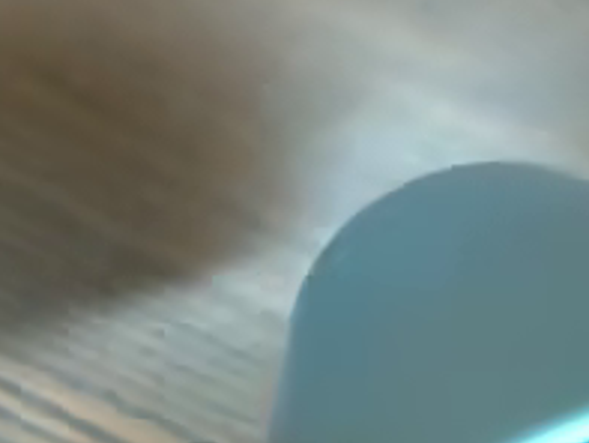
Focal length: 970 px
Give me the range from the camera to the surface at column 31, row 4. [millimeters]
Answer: 247 millimeters.
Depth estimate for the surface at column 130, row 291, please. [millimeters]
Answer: Looks like 263 millimeters.
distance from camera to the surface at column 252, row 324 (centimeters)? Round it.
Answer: Approximately 27 centimeters.
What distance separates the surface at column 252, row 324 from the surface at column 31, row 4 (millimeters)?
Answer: About 104 millimeters, straight-line.
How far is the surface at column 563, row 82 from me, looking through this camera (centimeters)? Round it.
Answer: 28 centimeters or so.
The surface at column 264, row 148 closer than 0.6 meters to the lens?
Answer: yes
